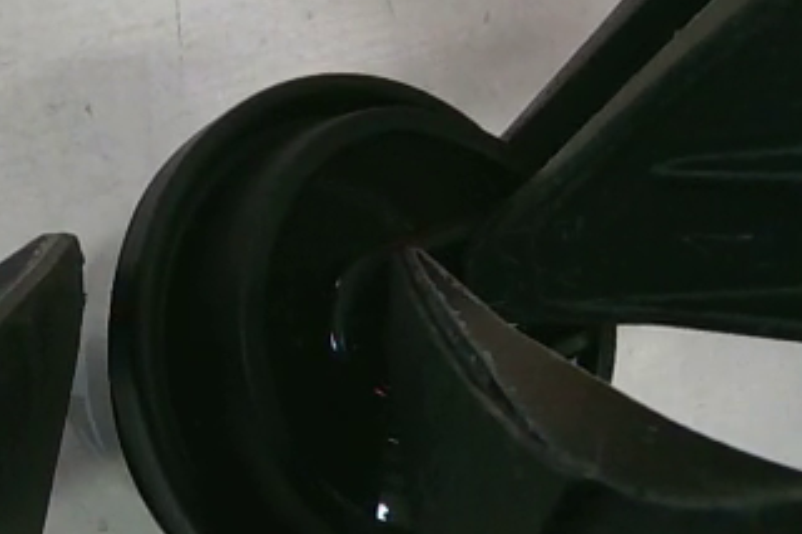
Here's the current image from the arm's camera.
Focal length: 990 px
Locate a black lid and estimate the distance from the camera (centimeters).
<244, 419>, 13.8 cm
